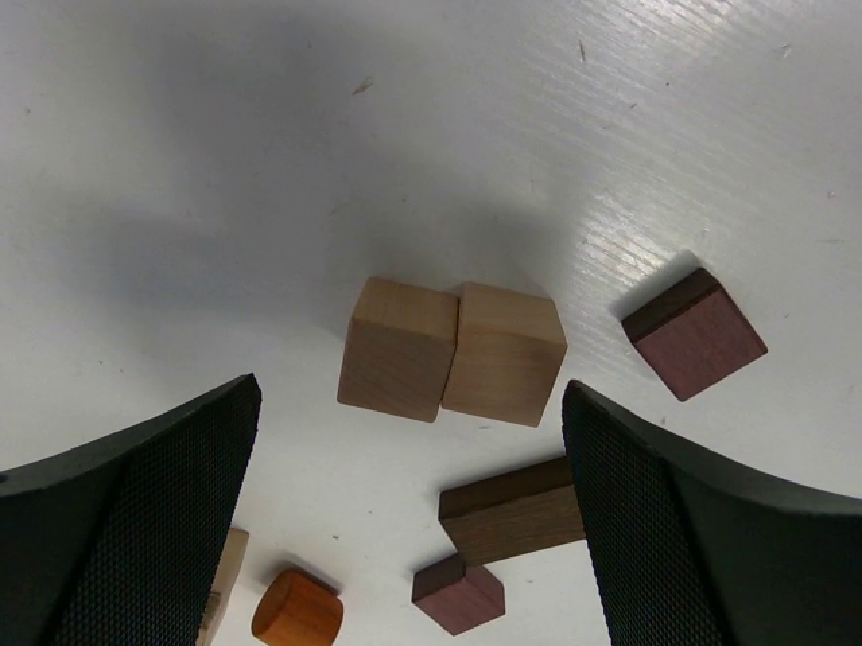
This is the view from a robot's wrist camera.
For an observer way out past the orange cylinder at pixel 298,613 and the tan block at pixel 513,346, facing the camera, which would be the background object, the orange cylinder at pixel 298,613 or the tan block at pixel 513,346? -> The tan block.
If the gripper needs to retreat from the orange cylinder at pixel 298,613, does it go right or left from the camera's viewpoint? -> Right.
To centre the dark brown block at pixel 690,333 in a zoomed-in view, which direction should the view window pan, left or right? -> Right.
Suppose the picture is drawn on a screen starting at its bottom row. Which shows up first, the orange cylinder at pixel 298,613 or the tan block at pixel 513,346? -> The orange cylinder.
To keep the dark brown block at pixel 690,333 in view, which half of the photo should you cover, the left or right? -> Left.
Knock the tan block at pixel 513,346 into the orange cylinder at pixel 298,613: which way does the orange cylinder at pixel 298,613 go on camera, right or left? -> Left.
